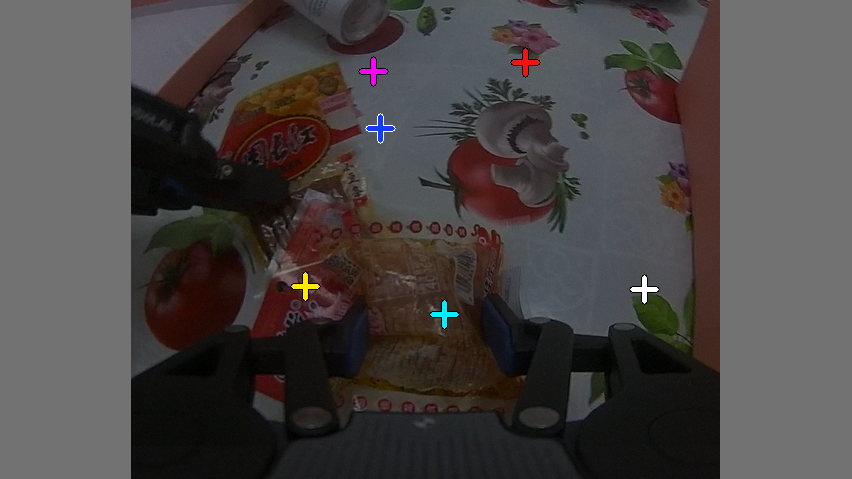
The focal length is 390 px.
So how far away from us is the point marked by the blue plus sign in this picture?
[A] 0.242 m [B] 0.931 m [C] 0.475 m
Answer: A
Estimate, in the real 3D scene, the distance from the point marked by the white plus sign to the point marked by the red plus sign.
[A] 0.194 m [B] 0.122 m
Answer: A
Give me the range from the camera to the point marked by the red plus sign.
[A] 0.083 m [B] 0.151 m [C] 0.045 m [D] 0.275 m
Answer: D
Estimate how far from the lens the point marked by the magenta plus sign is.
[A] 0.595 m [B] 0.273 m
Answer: B
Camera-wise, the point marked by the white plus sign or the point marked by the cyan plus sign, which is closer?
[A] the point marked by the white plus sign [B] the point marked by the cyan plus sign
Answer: B
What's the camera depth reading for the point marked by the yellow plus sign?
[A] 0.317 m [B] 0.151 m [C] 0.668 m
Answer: B
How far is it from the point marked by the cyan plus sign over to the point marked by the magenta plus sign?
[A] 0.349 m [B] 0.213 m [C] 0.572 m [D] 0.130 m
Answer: B
